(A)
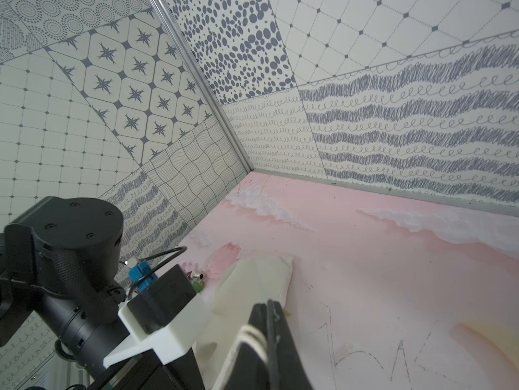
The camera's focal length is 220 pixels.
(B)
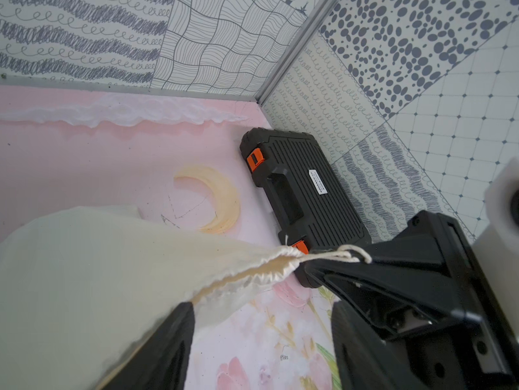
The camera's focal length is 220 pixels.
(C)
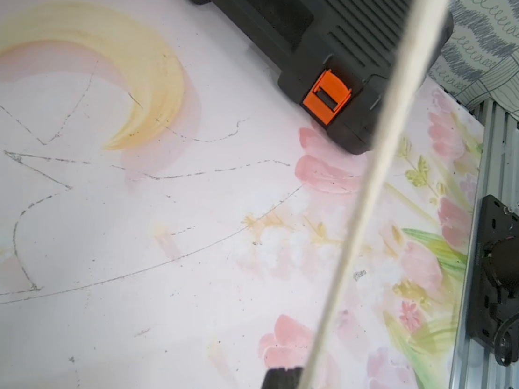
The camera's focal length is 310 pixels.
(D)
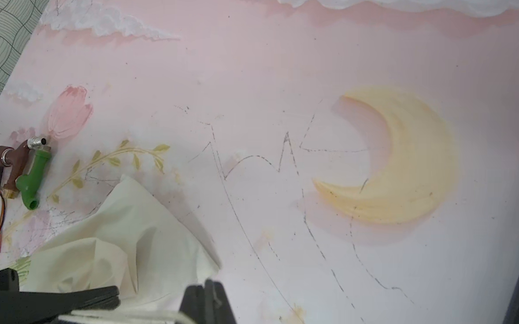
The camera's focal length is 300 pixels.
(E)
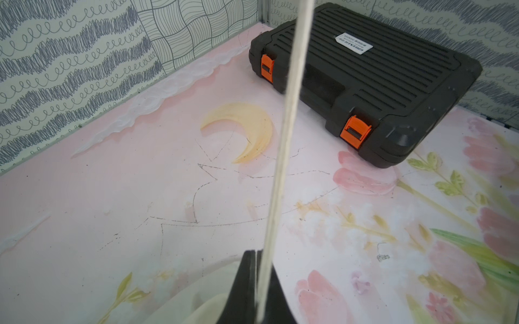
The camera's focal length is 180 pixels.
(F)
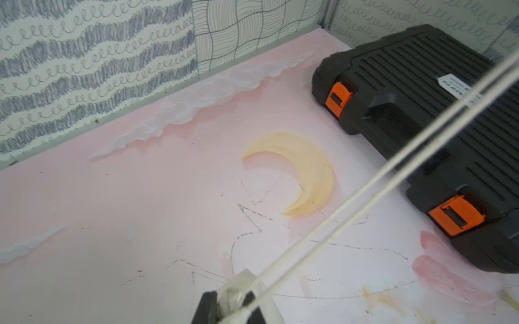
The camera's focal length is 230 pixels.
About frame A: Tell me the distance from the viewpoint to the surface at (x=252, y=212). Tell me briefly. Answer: Roughly 27.8 in from the viewpoint.
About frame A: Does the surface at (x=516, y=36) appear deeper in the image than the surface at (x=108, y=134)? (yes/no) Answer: no
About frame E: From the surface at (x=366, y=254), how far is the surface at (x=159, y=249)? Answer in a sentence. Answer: The distance is about 11.6 in.
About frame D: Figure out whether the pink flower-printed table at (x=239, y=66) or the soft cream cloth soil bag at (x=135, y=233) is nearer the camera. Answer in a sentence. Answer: The soft cream cloth soil bag is nearer.
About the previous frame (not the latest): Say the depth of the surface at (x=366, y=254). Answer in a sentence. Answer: It's 9.9 in away.
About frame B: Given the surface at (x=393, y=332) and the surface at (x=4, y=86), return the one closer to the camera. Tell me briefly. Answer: Going with the surface at (x=393, y=332).
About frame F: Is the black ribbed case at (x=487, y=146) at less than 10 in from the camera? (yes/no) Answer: no
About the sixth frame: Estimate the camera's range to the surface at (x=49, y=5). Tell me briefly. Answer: Around 11.1 in.
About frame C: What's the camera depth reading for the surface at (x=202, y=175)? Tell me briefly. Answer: Close to 11.8 in.
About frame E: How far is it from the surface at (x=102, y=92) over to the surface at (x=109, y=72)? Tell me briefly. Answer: Estimated: 1.9 in.
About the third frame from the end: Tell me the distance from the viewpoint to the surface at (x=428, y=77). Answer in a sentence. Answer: It's about 15.0 in away.
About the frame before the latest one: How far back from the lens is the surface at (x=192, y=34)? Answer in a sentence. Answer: Its depth is about 19.9 in.
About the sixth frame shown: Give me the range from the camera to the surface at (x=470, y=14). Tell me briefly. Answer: Close to 19.5 in.
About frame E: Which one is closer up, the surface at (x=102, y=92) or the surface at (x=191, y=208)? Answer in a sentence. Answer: The nearer one is the surface at (x=191, y=208).
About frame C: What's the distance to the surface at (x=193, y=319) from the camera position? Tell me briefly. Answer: Approximately 9.9 in.
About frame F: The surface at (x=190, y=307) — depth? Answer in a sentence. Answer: It's 10.6 in away.
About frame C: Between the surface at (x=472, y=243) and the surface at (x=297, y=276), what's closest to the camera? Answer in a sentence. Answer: That would be the surface at (x=297, y=276).
